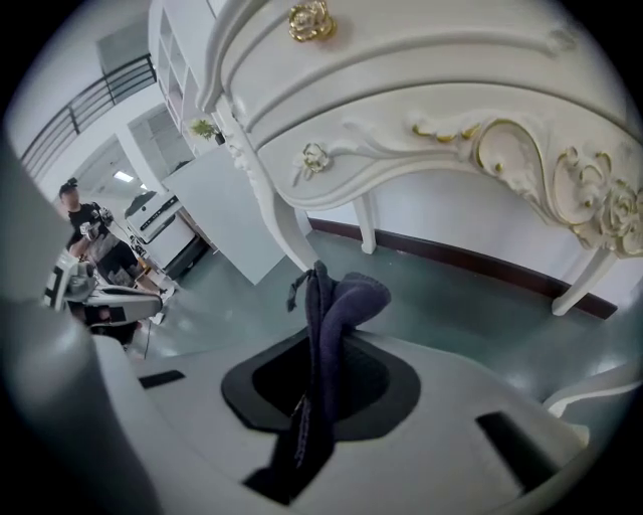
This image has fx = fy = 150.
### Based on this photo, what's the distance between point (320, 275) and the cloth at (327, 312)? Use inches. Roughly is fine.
1

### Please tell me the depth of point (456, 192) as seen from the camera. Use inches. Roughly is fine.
15

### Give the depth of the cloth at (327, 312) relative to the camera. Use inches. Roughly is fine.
4

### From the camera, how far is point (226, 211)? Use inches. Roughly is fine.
27

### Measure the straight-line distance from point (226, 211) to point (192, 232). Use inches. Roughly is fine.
58

